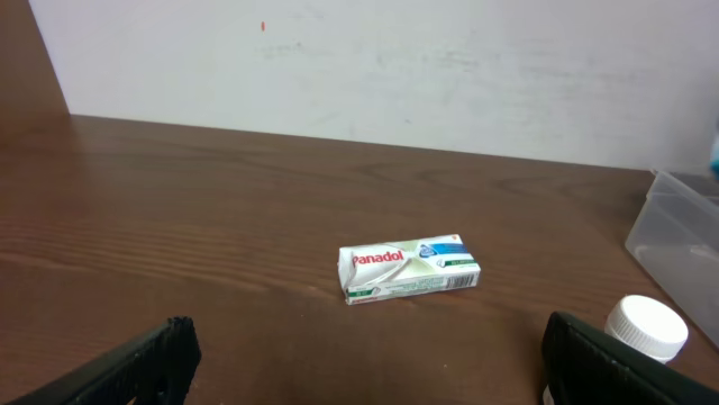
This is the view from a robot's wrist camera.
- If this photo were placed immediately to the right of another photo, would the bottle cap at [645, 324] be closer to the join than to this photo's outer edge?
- no
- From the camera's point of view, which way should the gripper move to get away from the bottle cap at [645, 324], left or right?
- left
